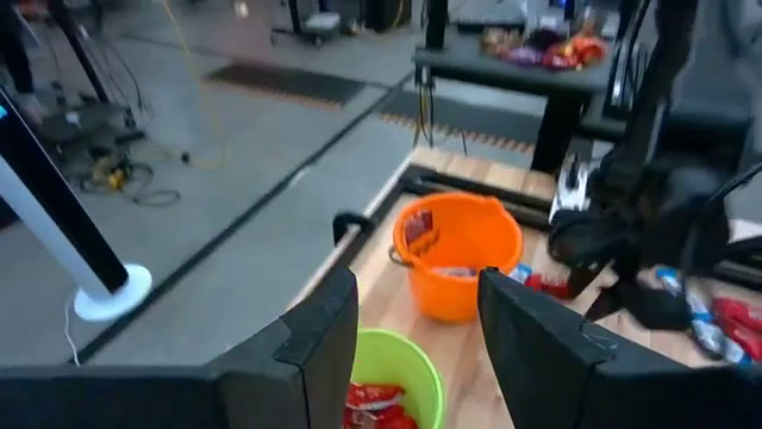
Query: How far am I from the lime green bucket at column 393, row 362, measured at the fingertips? (Unit: inches) Round it.
Result: 14
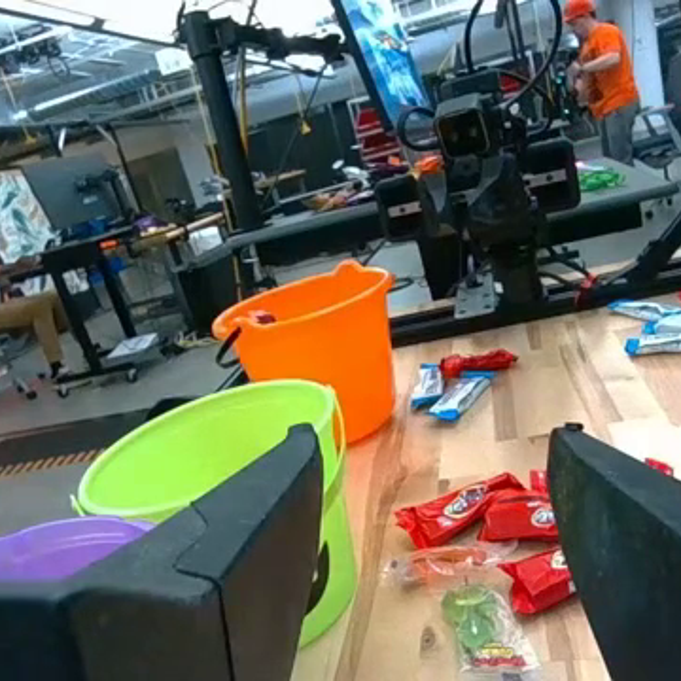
Query: How far am I from the red wrapper at column 541, row 587, measured at the fingertips? (Unit: inches) Round it.
Result: 10
